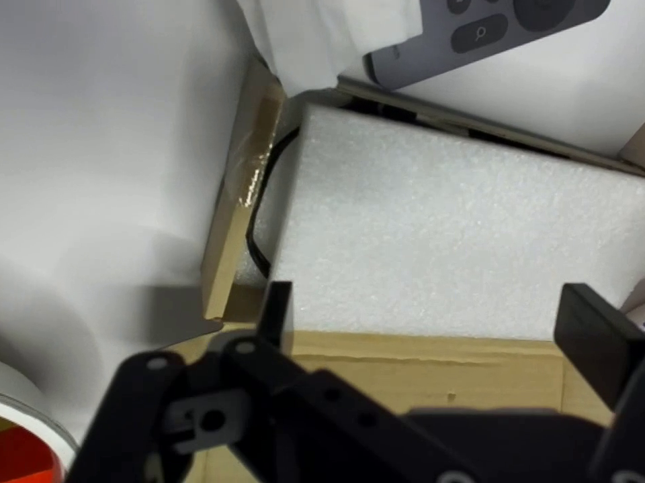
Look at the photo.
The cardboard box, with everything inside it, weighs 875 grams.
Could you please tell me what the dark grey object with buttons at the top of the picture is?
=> A remote control
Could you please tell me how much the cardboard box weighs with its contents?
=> 875 grams
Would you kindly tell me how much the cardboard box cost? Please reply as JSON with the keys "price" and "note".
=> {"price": null, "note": "The price can't be told from the photo."}
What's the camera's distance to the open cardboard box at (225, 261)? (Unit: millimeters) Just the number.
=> 232
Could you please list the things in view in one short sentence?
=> In view are an open cardboard box with white foam in it, a grey remote control, a piece of white material, a black cable, a round white-rimmed object with something red inside, and black gripper fingers.
